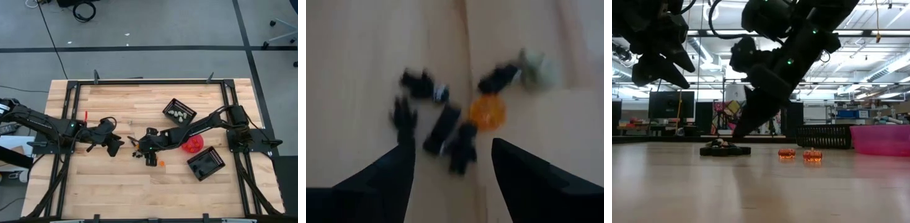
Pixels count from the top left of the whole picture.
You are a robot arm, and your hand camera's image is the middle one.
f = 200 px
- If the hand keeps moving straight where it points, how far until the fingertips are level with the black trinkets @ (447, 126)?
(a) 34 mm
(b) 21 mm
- b
